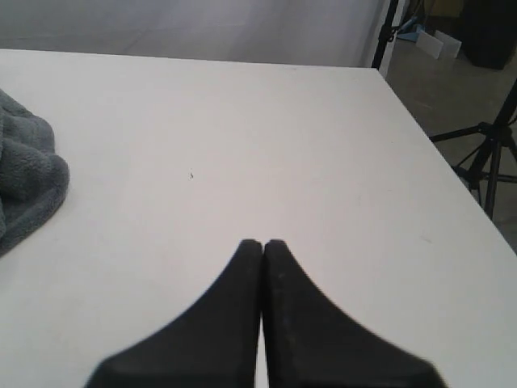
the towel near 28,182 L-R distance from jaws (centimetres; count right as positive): -19
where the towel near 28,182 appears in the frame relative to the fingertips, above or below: above
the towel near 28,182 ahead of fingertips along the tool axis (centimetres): 21
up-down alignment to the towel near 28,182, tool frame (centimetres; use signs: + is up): -5
